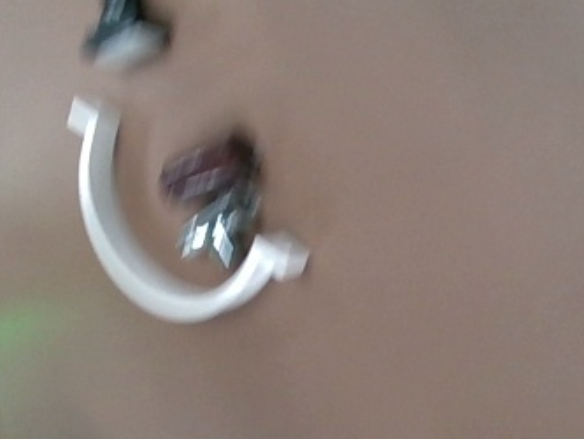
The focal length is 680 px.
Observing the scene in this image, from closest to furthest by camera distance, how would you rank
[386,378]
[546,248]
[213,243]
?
[546,248]
[386,378]
[213,243]

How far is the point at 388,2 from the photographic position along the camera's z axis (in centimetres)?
35.8

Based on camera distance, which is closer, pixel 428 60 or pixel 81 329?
pixel 428 60

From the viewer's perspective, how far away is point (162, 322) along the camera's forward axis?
1.599 ft

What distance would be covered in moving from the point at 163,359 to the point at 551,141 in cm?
30.8

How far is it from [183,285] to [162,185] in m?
0.078

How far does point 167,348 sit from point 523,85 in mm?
301

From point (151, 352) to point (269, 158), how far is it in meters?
0.182

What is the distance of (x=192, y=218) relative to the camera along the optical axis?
1.445ft

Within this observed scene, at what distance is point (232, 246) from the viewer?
42.2cm

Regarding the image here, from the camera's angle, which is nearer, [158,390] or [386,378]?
[386,378]

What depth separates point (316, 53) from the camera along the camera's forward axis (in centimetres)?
38.5

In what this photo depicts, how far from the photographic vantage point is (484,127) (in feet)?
1.116

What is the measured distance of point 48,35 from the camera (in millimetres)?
502

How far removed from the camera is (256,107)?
1.356 ft

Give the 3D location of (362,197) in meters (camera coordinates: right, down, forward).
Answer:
(0.039, -0.012, 0.383)

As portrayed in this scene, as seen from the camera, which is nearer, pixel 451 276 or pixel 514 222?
pixel 514 222

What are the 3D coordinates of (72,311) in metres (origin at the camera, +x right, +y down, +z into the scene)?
(-0.175, 0.074, 0.541)

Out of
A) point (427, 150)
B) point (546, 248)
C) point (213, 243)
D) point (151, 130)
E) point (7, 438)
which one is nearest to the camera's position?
point (546, 248)

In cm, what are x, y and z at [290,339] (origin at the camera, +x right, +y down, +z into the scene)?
(-0.1, 7.6, 42.6)

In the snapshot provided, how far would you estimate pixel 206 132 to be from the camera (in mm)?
438

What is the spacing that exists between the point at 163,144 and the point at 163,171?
3.5 centimetres

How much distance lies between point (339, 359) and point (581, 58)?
0.210 m
